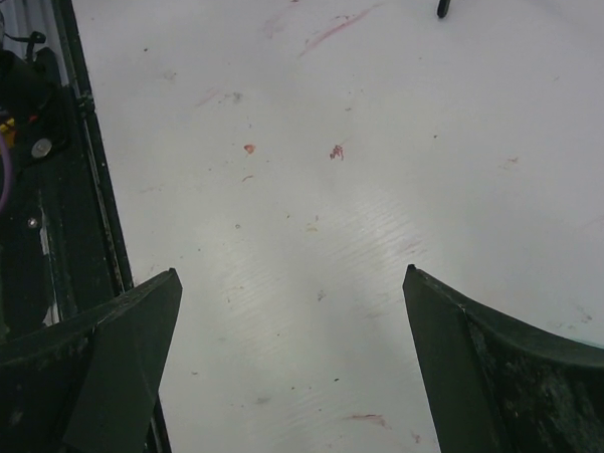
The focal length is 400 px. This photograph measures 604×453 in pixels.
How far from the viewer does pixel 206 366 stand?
1.091 feet

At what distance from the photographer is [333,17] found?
0.448 metres

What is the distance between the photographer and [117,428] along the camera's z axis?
0.100 m

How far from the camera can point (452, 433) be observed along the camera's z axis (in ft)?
0.331

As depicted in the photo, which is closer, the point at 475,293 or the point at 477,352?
the point at 477,352

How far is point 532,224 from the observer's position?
0.305m

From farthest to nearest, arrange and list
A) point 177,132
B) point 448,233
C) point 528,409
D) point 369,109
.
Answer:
point 177,132 → point 369,109 → point 448,233 → point 528,409

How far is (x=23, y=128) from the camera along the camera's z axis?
504 mm

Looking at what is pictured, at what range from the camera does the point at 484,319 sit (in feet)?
0.304

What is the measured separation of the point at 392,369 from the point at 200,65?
40.0cm

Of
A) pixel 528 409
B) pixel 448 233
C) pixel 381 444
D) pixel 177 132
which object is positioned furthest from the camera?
pixel 177 132

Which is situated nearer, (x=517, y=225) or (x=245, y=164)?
(x=517, y=225)

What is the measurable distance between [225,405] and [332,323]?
0.108 m

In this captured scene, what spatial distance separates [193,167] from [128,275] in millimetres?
128

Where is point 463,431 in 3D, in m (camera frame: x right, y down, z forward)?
(0.039, 0.050, 0.094)

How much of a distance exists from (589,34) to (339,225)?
0.289 m

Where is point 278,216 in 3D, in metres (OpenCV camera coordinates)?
(-0.021, -0.009, 0.368)

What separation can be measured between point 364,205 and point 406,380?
147 mm

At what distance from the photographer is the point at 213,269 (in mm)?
365

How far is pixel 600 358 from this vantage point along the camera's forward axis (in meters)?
0.064

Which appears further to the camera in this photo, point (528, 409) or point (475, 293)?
point (475, 293)

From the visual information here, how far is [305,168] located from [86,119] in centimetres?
31.2

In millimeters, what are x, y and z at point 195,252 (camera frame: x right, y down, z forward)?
(-102, 25, 378)
